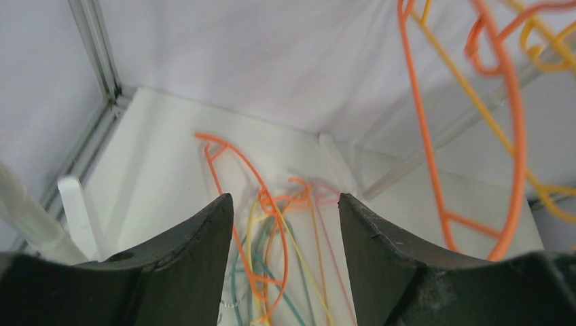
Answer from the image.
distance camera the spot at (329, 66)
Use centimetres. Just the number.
55.0
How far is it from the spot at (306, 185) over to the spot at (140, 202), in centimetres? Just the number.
33.4
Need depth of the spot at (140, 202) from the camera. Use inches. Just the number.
21.3
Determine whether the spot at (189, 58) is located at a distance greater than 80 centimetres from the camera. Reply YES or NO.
NO
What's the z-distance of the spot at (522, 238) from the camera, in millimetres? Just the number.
773
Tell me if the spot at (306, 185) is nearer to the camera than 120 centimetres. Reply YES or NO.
YES
